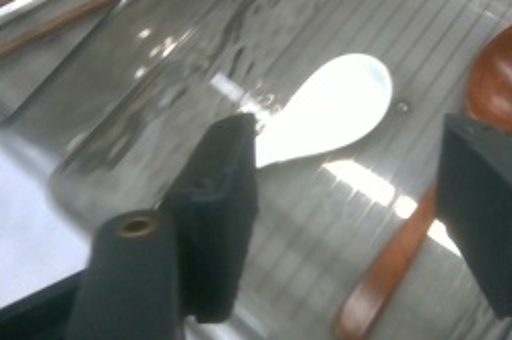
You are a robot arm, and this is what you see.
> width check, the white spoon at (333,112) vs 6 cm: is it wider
Nope
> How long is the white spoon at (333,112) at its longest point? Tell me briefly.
About 6.8 cm, I think.
